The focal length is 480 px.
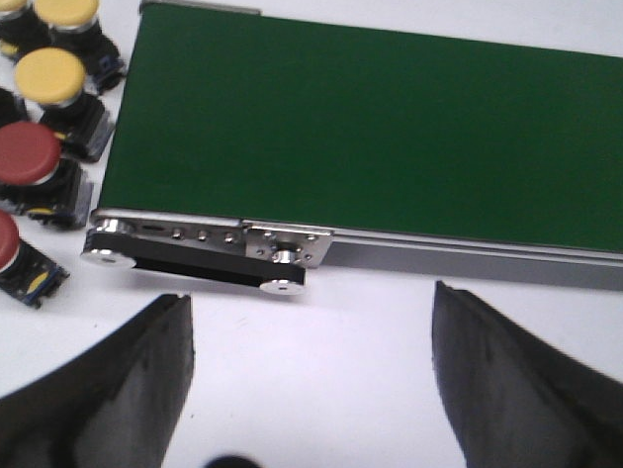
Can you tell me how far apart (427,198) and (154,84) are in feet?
0.580

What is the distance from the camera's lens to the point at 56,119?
1.016 ft

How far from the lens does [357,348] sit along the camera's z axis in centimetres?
32.0

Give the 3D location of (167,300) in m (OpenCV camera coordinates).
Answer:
(-0.033, 0.015, 0.111)

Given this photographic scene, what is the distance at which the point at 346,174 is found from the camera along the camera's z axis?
28.2 centimetres

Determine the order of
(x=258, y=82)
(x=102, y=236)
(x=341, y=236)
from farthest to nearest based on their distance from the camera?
(x=258, y=82) → (x=341, y=236) → (x=102, y=236)

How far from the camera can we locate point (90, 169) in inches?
13.68

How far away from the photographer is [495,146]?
30.0cm

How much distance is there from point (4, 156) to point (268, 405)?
0.206 meters

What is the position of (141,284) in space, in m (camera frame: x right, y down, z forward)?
(-0.110, 0.033, 0.318)

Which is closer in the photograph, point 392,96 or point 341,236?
point 341,236

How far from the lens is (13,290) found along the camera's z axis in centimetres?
28.0

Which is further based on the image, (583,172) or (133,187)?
(583,172)

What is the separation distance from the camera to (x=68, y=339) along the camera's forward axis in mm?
303

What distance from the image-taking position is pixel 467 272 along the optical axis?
1.097ft

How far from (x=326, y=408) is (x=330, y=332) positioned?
1.78 inches

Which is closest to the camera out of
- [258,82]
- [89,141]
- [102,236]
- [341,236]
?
[102,236]

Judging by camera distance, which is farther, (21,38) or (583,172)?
(21,38)

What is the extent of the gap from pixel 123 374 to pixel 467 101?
28.6 cm

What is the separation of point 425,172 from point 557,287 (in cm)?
14.1

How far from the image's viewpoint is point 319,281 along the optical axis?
332mm

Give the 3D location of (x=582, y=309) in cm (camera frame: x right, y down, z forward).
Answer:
(19.0, 5.2, 34.4)

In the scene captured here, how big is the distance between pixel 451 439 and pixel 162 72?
0.940ft
